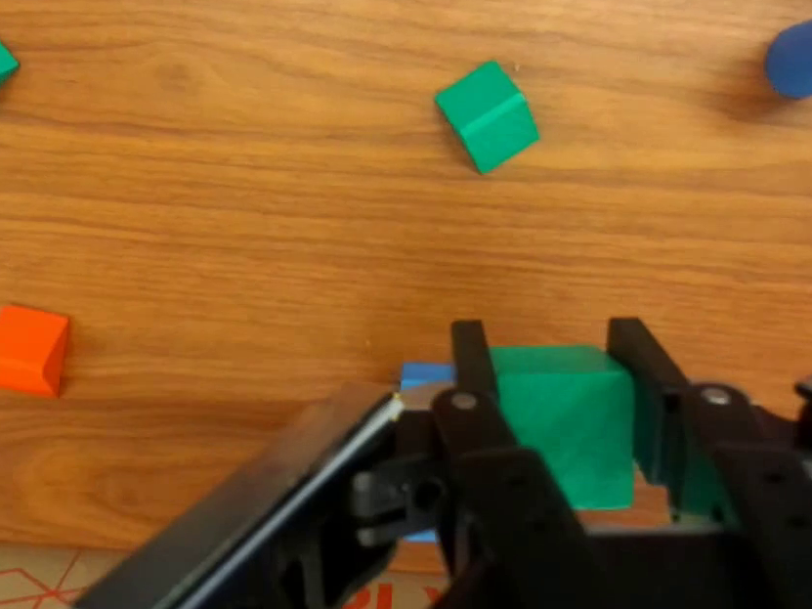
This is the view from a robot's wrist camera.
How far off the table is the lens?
~0.317 m

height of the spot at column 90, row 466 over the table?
~0.000 m

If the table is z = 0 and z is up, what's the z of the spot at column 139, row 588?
~0.242 m

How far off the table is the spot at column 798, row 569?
~0.246 m

